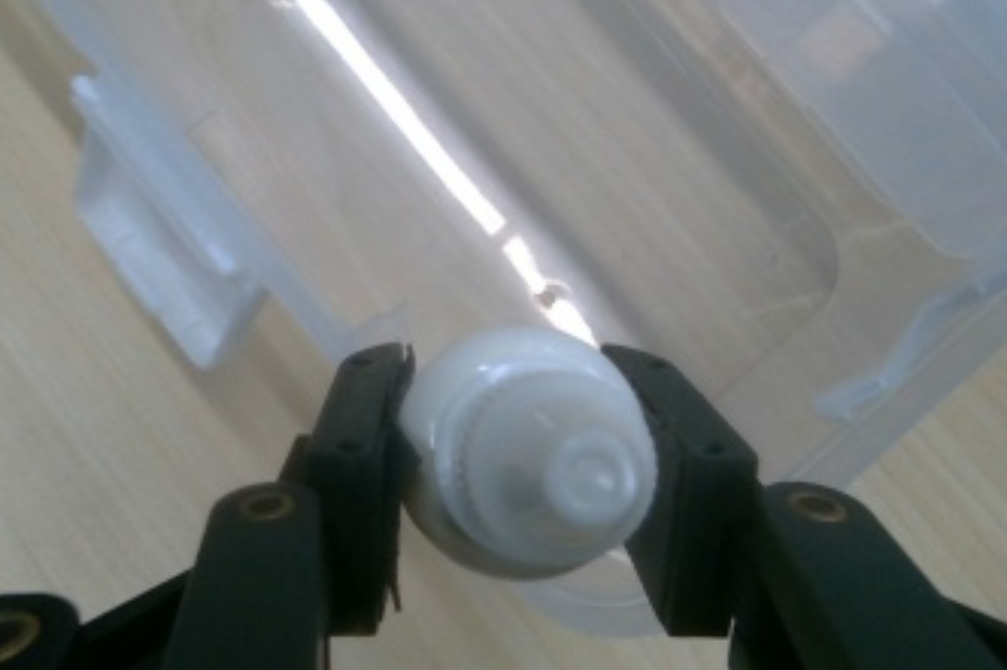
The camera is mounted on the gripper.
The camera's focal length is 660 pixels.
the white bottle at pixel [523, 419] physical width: 2.6 centimetres.
